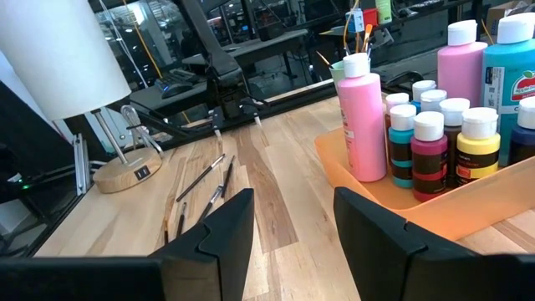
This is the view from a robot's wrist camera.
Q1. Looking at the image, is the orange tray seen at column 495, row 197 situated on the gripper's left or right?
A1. right

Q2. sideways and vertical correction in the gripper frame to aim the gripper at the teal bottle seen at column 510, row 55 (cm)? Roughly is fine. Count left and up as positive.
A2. (-23, 5)

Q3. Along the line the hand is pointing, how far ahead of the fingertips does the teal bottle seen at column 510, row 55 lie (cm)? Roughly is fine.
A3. 19

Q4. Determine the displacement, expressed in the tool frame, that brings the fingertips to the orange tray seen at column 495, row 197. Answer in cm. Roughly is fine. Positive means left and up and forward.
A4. (-19, -7, 11)

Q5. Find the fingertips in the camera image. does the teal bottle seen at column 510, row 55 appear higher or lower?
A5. higher

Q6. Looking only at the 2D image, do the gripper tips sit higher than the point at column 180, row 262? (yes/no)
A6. yes

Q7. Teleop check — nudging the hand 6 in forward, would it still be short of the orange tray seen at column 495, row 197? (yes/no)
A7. no

